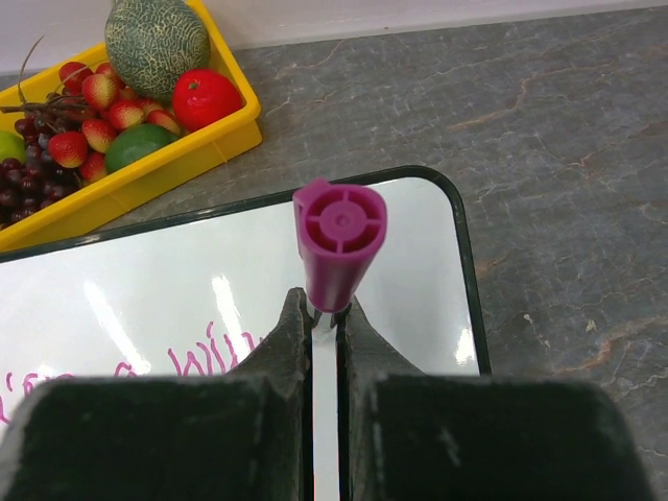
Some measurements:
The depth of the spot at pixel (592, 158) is 397 millimetres.
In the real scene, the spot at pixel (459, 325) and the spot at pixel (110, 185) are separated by 379 millimetres, point to point.
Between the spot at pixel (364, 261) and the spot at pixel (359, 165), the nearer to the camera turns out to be the spot at pixel (364, 261).
